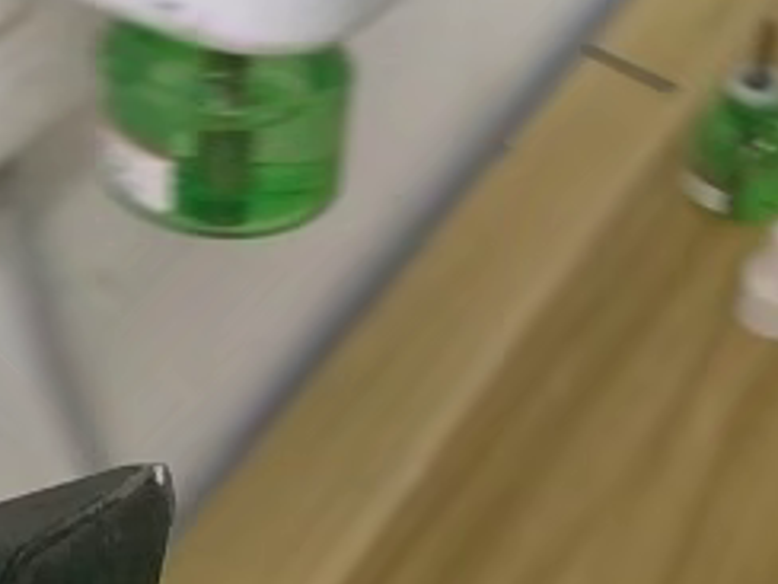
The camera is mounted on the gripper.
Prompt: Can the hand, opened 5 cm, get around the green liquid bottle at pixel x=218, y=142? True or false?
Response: true

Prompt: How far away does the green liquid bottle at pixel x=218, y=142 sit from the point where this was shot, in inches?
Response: Depth: 8 in.

